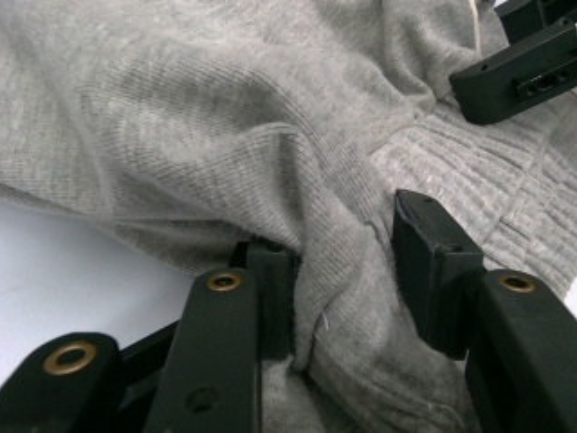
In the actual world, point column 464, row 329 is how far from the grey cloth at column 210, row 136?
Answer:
6.4 cm
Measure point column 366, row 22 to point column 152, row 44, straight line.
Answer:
8.5 cm
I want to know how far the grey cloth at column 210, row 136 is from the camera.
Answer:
8.3 cm
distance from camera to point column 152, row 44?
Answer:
8.4 cm
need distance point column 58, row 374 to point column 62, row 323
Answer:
5.6 cm
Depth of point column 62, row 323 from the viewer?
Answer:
10.5 cm
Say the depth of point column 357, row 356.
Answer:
8.0 cm
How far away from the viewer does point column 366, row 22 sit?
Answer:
13.8 cm
